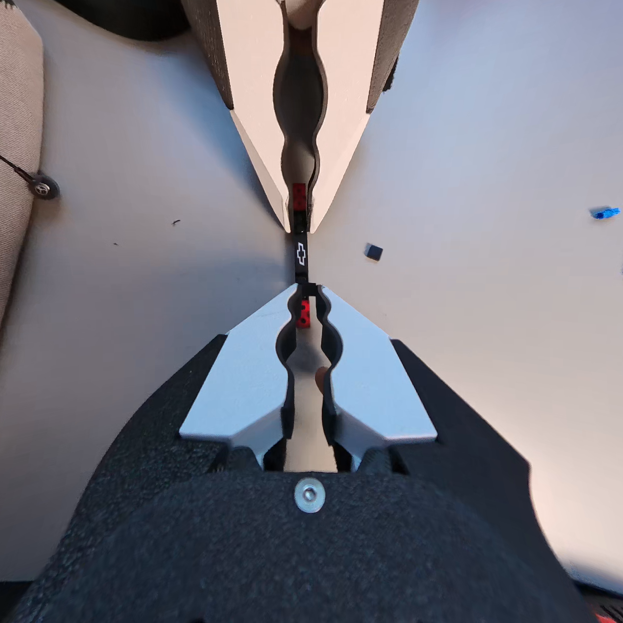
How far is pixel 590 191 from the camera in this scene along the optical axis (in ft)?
0.591

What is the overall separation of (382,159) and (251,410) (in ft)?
0.582

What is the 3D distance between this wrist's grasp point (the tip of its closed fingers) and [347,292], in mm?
26

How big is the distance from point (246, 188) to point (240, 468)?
0.161 metres

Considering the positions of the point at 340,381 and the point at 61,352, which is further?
the point at 61,352

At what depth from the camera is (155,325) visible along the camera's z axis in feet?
0.514

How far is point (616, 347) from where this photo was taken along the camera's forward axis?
170mm

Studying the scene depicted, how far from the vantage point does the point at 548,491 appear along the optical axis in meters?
0.158

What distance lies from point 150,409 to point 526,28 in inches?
12.94

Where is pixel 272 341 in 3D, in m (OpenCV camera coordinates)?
(-0.014, 0.011, 0.093)

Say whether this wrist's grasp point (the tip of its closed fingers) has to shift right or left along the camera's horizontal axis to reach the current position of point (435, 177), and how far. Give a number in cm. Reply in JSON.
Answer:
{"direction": "right", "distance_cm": 8.3}

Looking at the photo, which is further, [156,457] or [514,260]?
[514,260]

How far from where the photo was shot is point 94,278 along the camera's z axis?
0.516ft

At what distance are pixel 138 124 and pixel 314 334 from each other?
6.91 inches

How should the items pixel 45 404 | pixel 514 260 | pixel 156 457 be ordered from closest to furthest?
pixel 156 457 → pixel 45 404 → pixel 514 260

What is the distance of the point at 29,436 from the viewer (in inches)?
5.77

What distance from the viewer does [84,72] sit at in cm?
16.9

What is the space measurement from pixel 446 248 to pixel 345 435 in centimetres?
14.7

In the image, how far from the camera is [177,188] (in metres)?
0.165

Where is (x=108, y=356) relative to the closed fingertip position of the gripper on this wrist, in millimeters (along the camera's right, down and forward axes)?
(-119, 41, 1)

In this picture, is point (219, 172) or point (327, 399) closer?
point (327, 399)

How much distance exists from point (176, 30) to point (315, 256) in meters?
0.175

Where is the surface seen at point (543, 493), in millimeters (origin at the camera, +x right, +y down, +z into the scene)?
(140, 110, 158)

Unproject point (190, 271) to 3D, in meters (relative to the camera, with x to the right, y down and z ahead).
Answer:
(-0.074, -0.025, 0.161)

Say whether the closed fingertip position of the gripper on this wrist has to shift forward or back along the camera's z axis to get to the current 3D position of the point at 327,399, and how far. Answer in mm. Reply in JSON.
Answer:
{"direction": "back", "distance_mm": 79}

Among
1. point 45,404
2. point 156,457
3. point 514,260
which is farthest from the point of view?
point 514,260

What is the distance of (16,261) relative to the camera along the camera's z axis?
0.506 feet
